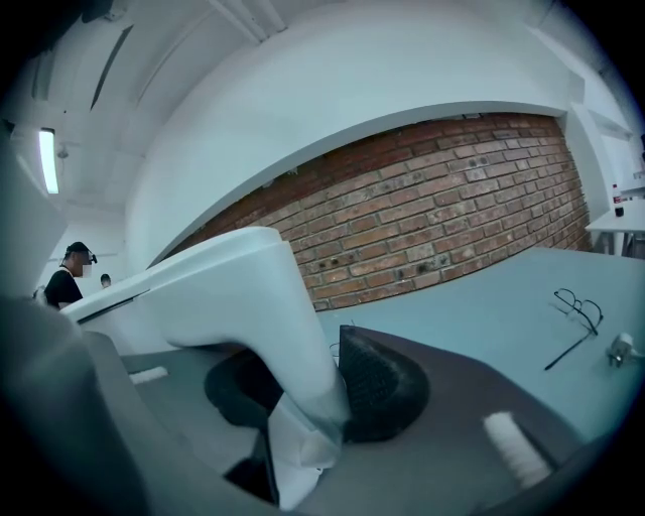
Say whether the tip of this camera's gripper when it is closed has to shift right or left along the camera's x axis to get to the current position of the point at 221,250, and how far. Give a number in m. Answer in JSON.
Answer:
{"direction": "left", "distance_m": 0.035}

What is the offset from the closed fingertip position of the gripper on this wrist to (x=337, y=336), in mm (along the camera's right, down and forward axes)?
(59, 207, 334)

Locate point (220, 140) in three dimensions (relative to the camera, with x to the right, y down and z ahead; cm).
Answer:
(-56.1, -63.3, 64.2)

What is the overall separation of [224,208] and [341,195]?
0.645 meters

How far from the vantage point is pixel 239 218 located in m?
0.787

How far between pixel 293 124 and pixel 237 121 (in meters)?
0.388

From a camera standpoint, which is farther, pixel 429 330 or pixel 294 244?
pixel 294 244

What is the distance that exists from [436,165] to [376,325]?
649mm

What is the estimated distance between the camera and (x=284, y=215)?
2.295 feet

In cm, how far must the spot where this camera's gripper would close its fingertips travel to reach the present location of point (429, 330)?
36.8

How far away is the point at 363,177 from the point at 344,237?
0.855 ft

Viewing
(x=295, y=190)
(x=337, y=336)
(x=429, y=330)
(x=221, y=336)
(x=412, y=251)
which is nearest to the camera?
(x=221, y=336)

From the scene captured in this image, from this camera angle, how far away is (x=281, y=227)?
70.9 centimetres

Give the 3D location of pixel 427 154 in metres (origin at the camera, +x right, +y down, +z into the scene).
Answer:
(0.438, -0.404, 0.479)

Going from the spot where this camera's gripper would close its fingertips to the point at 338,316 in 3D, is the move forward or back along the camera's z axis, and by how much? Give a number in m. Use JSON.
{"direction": "forward", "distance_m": 0.467}

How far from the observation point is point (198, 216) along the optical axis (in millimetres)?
727

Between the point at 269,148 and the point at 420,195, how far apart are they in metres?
0.645

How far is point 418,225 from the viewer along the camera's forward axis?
0.522 meters

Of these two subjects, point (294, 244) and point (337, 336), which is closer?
point (337, 336)

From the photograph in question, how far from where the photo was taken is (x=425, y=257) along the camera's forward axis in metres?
0.521

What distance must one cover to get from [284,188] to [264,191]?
4.74 inches

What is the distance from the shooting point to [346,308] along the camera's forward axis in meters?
0.626

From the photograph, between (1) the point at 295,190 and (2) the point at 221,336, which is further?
(1) the point at 295,190

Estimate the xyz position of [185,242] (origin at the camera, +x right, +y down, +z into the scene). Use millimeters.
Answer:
(-1083, -89, 987)

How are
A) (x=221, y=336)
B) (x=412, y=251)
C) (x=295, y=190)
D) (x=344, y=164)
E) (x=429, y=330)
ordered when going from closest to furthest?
(x=221, y=336), (x=429, y=330), (x=412, y=251), (x=344, y=164), (x=295, y=190)

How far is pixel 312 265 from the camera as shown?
2.208 feet

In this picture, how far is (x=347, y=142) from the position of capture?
53.1cm
